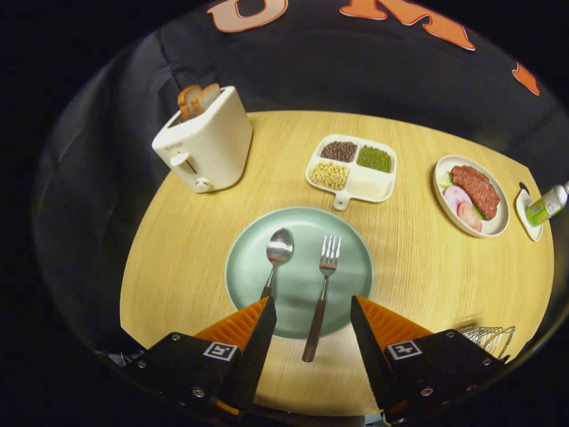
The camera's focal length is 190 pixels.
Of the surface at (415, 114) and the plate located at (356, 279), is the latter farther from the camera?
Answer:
no
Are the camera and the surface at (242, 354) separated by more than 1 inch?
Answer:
yes
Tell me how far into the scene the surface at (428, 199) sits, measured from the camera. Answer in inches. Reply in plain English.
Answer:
Looking through the camera, the surface at (428, 199) is about 11.5 inches away.
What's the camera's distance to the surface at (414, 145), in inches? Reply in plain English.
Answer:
The image puts the surface at (414, 145) at a depth of 14.6 inches.
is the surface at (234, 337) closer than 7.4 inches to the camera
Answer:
yes
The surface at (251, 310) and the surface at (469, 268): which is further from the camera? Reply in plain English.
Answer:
For the surface at (251, 310) versus the surface at (469, 268), the deeper object is the surface at (469, 268).
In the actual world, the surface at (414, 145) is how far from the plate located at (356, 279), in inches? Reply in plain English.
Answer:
The surface at (414, 145) and the plate located at (356, 279) sit about 15.4 inches from each other.
